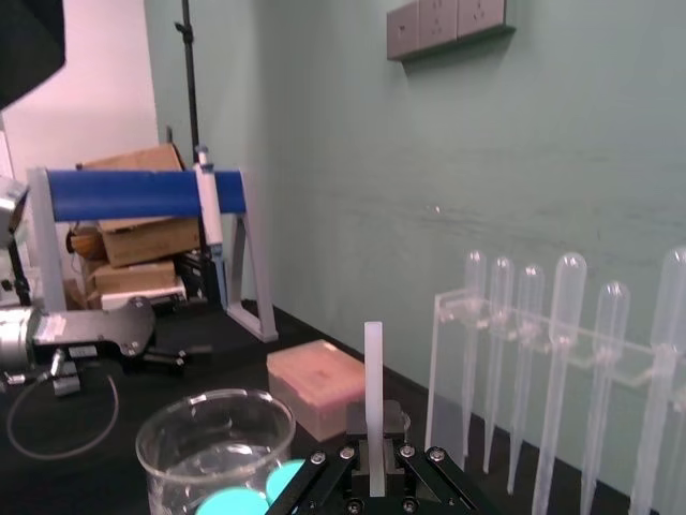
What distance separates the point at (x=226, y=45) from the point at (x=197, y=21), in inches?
I'd say 12.0 inches.
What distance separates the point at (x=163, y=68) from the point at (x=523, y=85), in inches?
I'd say 80.5 inches.
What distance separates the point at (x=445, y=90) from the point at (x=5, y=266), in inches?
I'd say 53.4 inches.
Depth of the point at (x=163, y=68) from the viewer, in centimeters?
Close to 213.3 centimeters.
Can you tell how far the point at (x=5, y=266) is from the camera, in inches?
It's roughly 50.0 inches from the lens.
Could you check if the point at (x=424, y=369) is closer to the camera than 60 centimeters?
no
